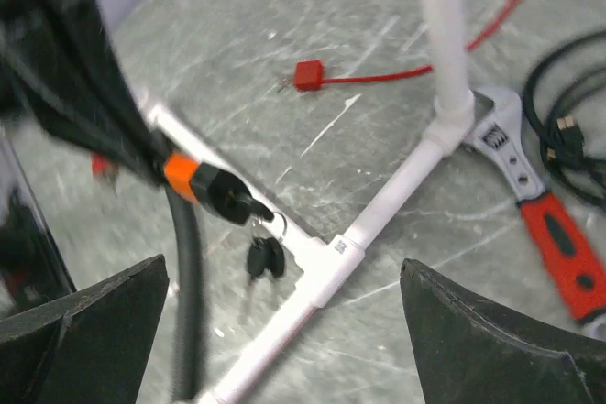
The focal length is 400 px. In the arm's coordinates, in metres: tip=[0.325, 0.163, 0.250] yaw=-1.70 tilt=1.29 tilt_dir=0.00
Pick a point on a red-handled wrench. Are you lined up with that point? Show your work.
Red-handled wrench: pixel (571, 261)
Spot straight below the gripper: (407, 333)
Error right in the image: about 0.133 m
Error up in the image: about 0.046 m
Image right, in the arm's axes = (cos(yaw), sin(yaw)) = (cos(-1.70), sin(-1.70)) = (-0.129, -0.992)
Image up, in the arm's axes = (-sin(yaw), cos(yaw)) = (0.992, -0.129)
Move = error right * image right + error up * image up = 0.133 * (-0.129, -0.992) + 0.046 * (0.992, -0.129) = (0.028, -0.138) m
New position = tip + move = (0.325, 0.163) + (0.028, -0.138) = (0.353, 0.025) m
Distance to move = sqrt(0.028^2 + (-0.138)^2) = 0.141 m
Lined up (within 0.02 m)? 0.141 >= 0.02, so no
